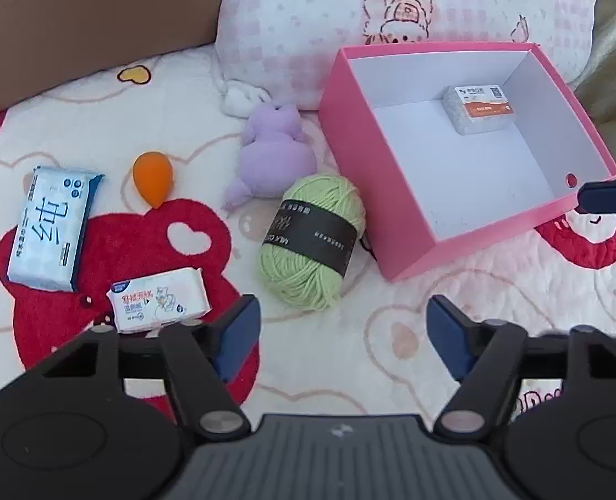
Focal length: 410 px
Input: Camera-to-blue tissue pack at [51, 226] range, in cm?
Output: Roughly 33.7 cm
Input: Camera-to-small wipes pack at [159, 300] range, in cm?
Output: Roughly 33.7 cm
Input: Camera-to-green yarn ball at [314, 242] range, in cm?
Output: Roughly 33.0 cm
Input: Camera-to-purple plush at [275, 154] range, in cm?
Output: Roughly 38.5 cm
